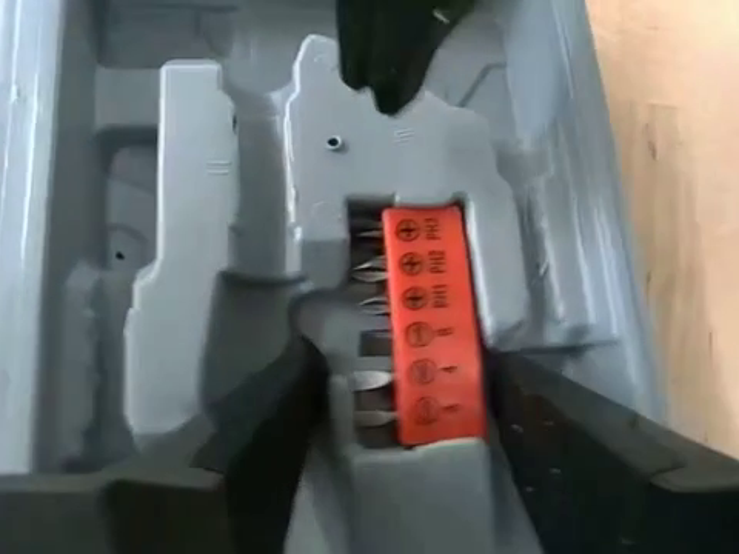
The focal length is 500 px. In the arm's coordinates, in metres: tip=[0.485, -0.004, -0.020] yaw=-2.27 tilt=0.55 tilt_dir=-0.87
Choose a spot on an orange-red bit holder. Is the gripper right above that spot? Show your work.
Orange-red bit holder: at (424, 333)
Spot straight below the gripper: (401, 368)
Gap right in the picture ≈ 0.001 m
Gap up in the picture ≈ 0.006 m
Picture right, in the arm's axes = (cos(yaw), sin(yaw)) = (cos(-2.27), sin(-2.27)) = (-0.644, -0.765)
Picture up, in the arm's axes = (-sin(yaw), cos(yaw)) = (0.765, -0.644)
Move = gap right · picture right + gap up · picture up = 0.001 · (-0.644, -0.765) + 0.006 · (0.765, -0.644) = (0.004, -0.005) m
Goal = tip + move = (0.485, -0.004) + (0.004, -0.005) = (0.489, -0.009) m
Length of the move = √(0.004² + (-0.005)²) = 0.006 m
Lined up (within 0.02 m)? 0.006 < 0.02, so yes
